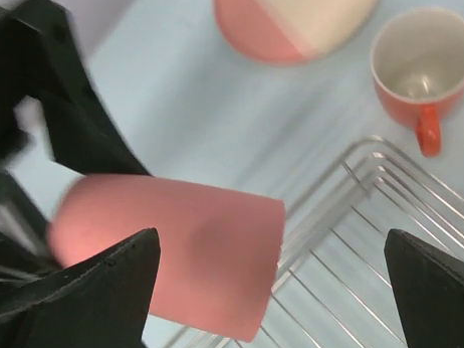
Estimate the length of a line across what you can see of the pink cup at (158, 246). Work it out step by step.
True size ≈ 10.6 cm
Endpoints: (52, 222), (274, 273)
Apparent size = √((274 − 52)² + (273 − 222)²) = 228 px
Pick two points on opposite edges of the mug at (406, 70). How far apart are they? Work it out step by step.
True size ≈ 8.0 cm
Endpoints: (371, 55), (462, 94)
Apparent size = √((462 − 371)² + (94 − 55)²) = 99 px
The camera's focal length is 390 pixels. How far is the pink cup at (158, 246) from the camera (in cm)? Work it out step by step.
Distance from the camera = focal length × true size ÷ apparent size = 390 × 10.6 ÷ 228 = 18.1 cm
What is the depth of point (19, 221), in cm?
55.4
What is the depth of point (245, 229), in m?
0.19
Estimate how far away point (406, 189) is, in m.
0.39
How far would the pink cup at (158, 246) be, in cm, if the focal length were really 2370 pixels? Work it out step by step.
Distance from the camera = focal length × true size ÷ apparent size = 2370 × 10.6 ÷ 228 = 110.2 cm
